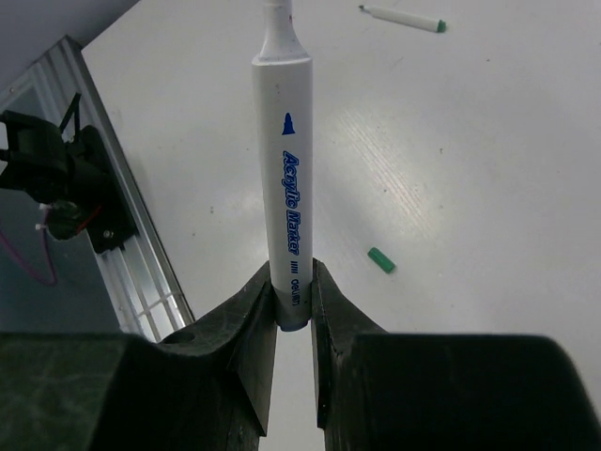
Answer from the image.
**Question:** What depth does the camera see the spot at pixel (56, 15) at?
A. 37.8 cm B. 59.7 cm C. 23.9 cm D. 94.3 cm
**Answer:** B

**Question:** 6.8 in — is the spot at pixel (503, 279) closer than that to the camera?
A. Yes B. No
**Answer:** B

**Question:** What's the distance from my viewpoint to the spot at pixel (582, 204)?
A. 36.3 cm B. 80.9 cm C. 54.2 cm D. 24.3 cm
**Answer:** A

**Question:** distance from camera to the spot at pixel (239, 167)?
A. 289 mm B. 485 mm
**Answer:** B

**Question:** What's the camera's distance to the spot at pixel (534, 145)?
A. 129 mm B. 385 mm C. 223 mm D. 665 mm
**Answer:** B

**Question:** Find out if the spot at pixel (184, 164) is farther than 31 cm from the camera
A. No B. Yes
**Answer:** B

